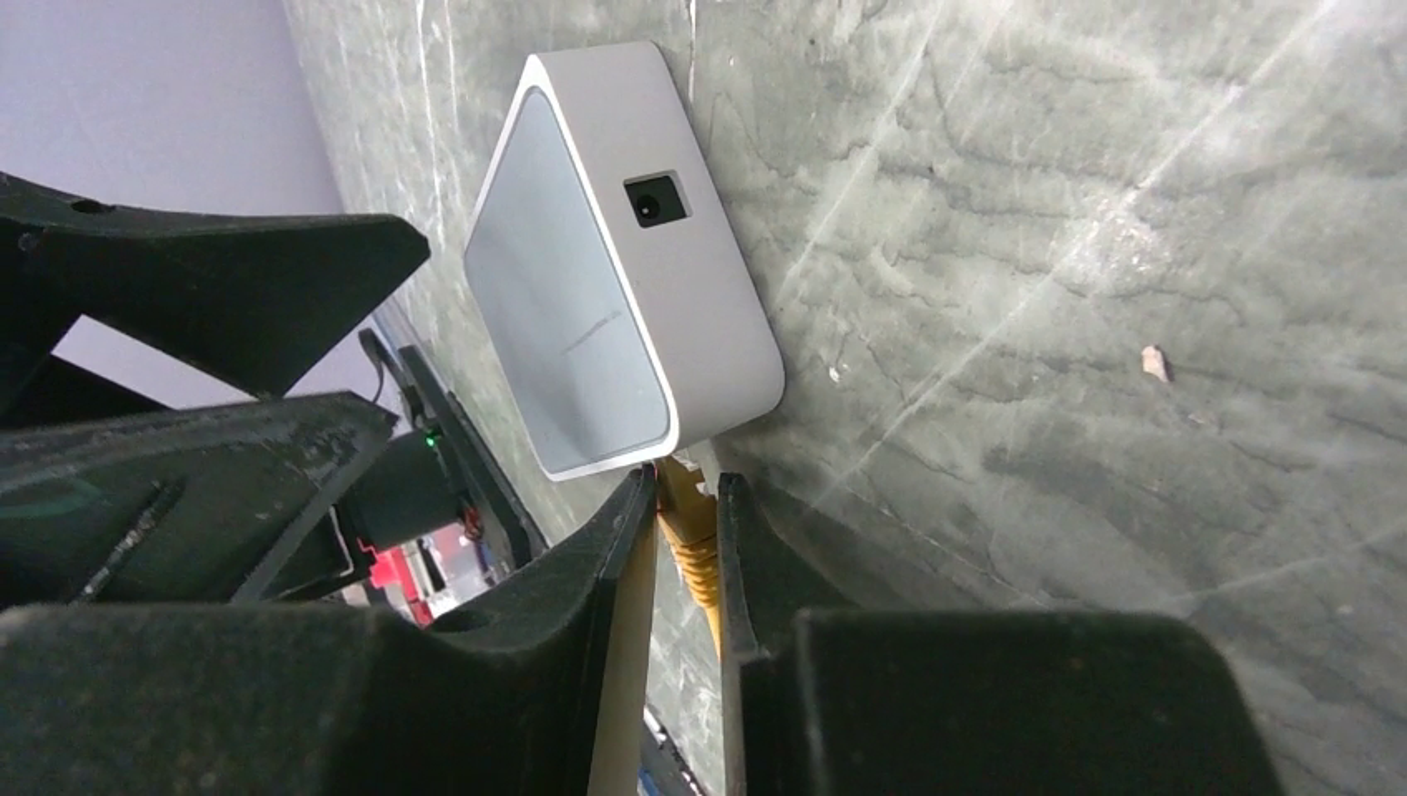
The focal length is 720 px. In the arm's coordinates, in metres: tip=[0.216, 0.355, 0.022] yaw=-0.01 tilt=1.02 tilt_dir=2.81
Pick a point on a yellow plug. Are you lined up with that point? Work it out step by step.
Yellow plug: at (686, 521)
Where the gripper would land if lowered straight down: (688, 485)
Error right in the image ≈ 0.004 m
Error up in the image ≈ -0.006 m
Image right, in the arm's axes = (cos(yaw), sin(yaw)) = (cos(-0.01), sin(-0.01)) = (1.000, -0.010)
Image up, in the arm's axes = (-sin(yaw), cos(yaw)) = (0.010, 1.000)
Move = error right * image right + error up * image up = 0.004 * (1.000, -0.010) + (-0.006) * (0.010, 1.000) = (0.004, -0.006) m
Goal = tip + move = (0.216, 0.355) + (0.004, -0.006) = (0.220, 0.349) m
Distance to move = sqrt(0.004^2 + (-0.006)^2) = 0.007 m
Lined up (within 0.02 m)? 0.007 < 0.02, so yes
